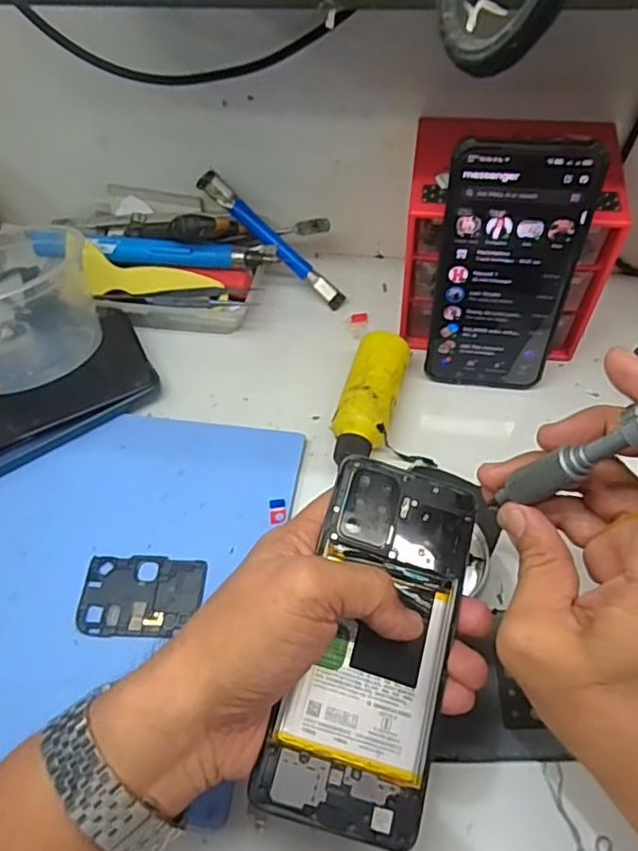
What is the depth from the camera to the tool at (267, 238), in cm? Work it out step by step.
Opposite edges: (202, 176), (339, 308)
Actual span across the line of sight: about 14.6 cm
Span in the image = sqrt((339 - 202)^2 + (308 - 176)^2) = 190 px
Focal length: about 600 px
Depth = focal length * actual span / span in the image = 600 * 14.6 / 190 = 46.1 cm
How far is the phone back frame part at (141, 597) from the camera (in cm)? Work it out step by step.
Opposite edges: (80, 596), (202, 598)
Actual span across the line of sight: about 6.9 cm
Span in the image = sqrt((202 - 80)^2 + (598 - 596)^2) = 122 px
Depth = focal length * actual span / span in the image = 600 * 6.9 / 122 = 33.9 cm
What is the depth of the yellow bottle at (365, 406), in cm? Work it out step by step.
Opposite edges: (377, 330), (338, 465)
Actual span across the line of sight: about 9.5 cm
Span in the image = sqrt((377 - 338)^2 + (465 - 330)^2) = 141 px
Depth = focal length * actual span / span in the image = 600 * 9.5 / 141 = 40.4 cm
